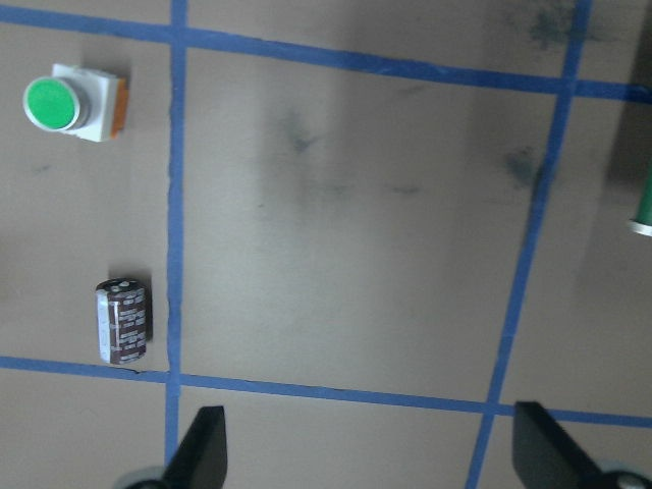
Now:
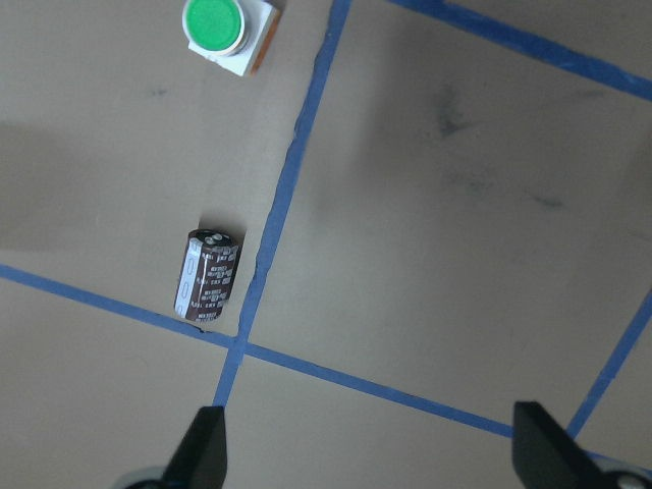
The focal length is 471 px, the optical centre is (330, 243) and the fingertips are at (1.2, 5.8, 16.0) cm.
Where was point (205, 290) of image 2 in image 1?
[121, 334]
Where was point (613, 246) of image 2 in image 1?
[475, 215]
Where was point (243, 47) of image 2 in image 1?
[88, 118]
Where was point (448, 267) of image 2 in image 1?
[338, 266]
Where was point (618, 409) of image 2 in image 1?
[529, 360]
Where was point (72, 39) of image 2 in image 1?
out of view
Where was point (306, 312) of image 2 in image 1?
[224, 334]
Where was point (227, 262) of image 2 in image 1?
[135, 304]
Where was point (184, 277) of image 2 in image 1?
[100, 326]
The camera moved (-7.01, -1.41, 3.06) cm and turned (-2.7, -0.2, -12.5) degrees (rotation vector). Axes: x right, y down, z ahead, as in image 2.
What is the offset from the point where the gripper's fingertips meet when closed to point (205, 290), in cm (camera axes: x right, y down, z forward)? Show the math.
Match in image 1: (121, 334)
Lens distortion: small
Corrected for the turn = (121, 334) rotated by (2.7, 0.2, 12.5) degrees = (112, 265)
Parallax in x = 112 − 205 = -93 px
Pixels from centre = 112 − 330 = -218 px
Depth = (focal length × move right − pixels from centre × move ahead) ÷ parallax = (471 × (-7.01) − (-218) × 3.06) ÷ (-93) = (-3301.71 − (-667.08)) ÷ (-93) = -2634.63 ÷ (-93) = 28.3 cm
Right of the camera = (x − centre x) × depth ÷ focal length = (205 − 330) × 28.3 ÷ 471 = -7.5 cm
Down from the camera = (y − centre y) × depth ÷ focal length = (290 − 243) × 28.3 ÷ 471 = 2.8 cm
From the fingertips = (right, down, depth) − fingertips = (-7.5, 2.8, 28.3) − (1.2, 5.8, 16.0) = (-8.7, -3.0, 12.3) cm
If I closed now, would that point be between the fingertips? no
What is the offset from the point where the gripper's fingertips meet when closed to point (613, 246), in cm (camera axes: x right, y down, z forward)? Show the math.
Match in image 1: (475, 215)
Lens distortion: small
Corrected for the turn = (475, 215) rotated by (2.7, 0.2, 12.5) degrees = (482, 225)
Parallax in x = 482 − 613 = -131 px
Pixels from centre = 482 − 330 = 152 px
Depth = (focal length × move right − pixels from centre × move ahead) ÷ parallax = (471 × (-7.01) − 152 × 3.06) ÷ (-131) = (-3301.71 − 465.12) ÷ (-131) = -3766.83 ÷ (-131) = 28.8 cm
Right of the camera = (x − centre x) × depth ÷ focal length = (613 − 330) × 28.8 ÷ 471 = 17.3 cm
Down from the camera = (y − centre y) × depth ÷ focal length = (246 − 243) × 28.8 ÷ 471 = 0.2 cm
From the fingertips = (right, down, depth) − fingertips = (17.3, 0.2, 28.8) − (1.2, 5.8, 16.0) = (16.1, -5.6, 12.8) cm
If I closed now, would that point be between the fingertips? no
